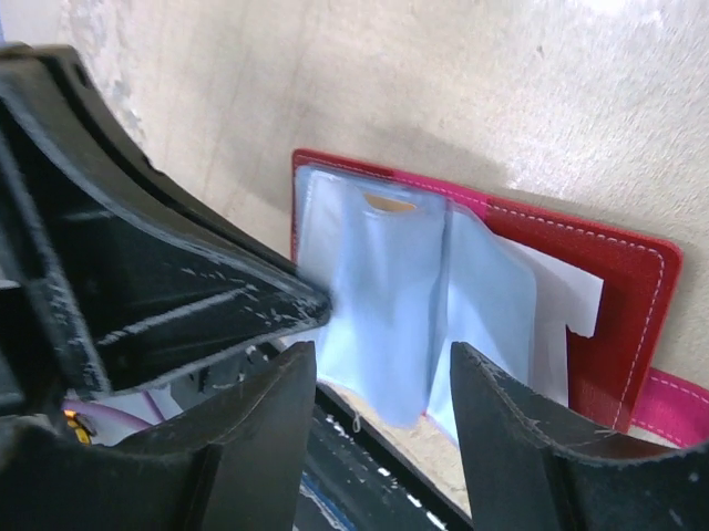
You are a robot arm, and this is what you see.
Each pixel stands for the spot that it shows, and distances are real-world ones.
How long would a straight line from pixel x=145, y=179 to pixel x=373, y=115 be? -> 8.4 centimetres.
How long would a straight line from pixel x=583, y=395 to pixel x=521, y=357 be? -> 2.3 centimetres.
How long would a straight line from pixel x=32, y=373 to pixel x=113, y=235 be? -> 4.6 centimetres.
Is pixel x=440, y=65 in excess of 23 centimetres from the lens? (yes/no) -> No.
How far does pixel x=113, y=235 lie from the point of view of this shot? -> 14.1 centimetres.
